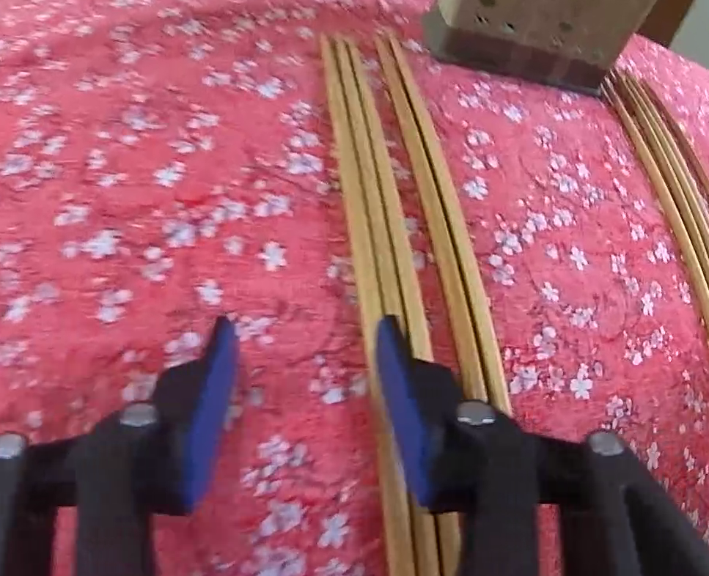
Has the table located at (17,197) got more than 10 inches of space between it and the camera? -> nope
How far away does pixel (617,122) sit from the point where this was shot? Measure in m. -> around 0.251 meters
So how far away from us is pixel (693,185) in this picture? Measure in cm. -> around 23.2 centimeters
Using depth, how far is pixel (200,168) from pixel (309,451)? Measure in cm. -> around 11.5 centimeters
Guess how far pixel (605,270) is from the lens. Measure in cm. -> around 18.4 centimeters
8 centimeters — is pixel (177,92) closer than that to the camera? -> nope
